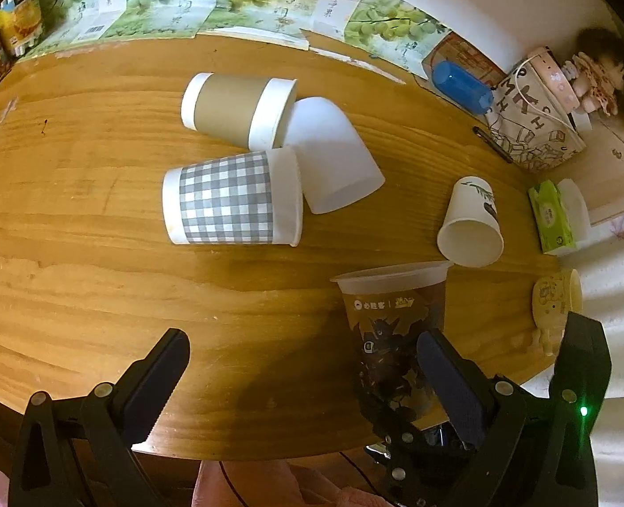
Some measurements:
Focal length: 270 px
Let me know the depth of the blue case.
Its depth is about 33.7 cm.
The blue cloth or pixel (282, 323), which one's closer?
I can't spot any blue cloth.
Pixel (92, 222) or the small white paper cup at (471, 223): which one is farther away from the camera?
That would be the small white paper cup at (471, 223).
